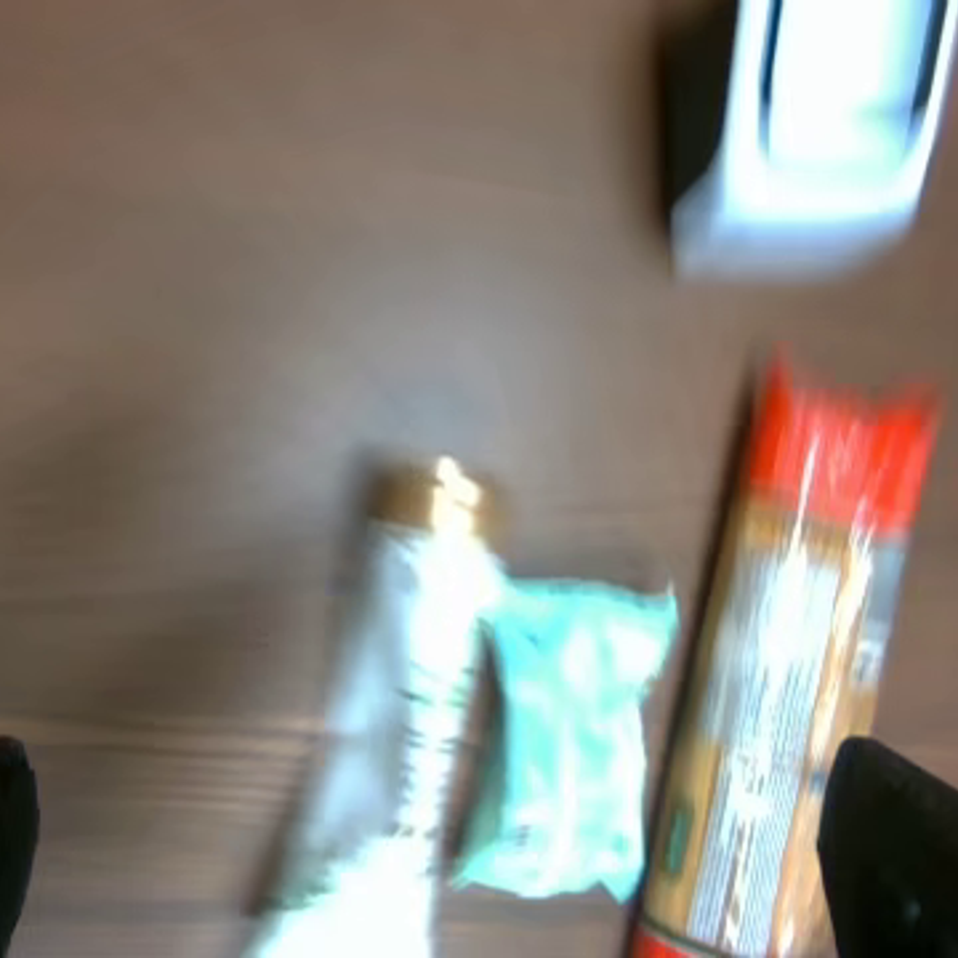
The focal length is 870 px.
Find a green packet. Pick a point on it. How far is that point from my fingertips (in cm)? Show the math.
Where the fingertips would meet: pixel (406, 787), depth ≈ 9.5 cm
Green packet: pixel (578, 634), depth ≈ 34.9 cm
Ahead = object depth - fingertip depth = 34.9 - 9.5 = 25.4 cm
Right of the fingertips ≈ 6.7 cm
Down from the fingertips ≈ 2.8 cm
Total distance = √(ahead² + right² + down²) = √(25.4² + 6.7² + 2.8²) = 26.4 cm
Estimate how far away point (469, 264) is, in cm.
37.2
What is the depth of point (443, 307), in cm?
36.9
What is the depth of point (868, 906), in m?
0.077
